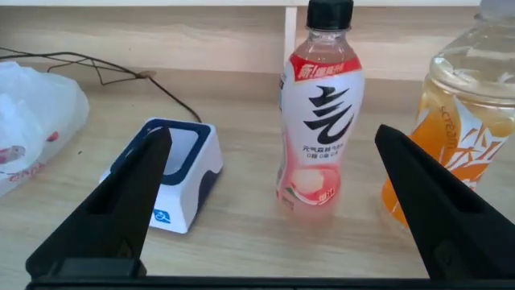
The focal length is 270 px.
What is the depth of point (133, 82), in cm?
58.6
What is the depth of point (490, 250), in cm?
6.5
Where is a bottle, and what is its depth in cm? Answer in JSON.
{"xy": [323, 80], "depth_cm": 17.6}
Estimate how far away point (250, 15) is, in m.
0.53
